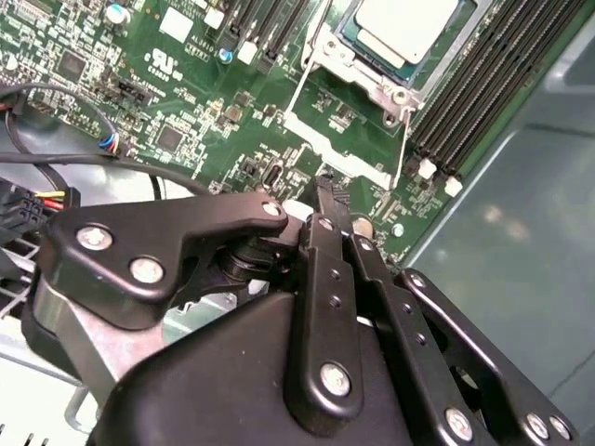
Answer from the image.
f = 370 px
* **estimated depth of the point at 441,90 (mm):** 208
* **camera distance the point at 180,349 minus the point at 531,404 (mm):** -25
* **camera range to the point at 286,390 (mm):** 65
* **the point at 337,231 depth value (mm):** 129
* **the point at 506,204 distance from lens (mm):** 192
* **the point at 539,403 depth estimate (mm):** 91
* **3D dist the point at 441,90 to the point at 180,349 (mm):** 201
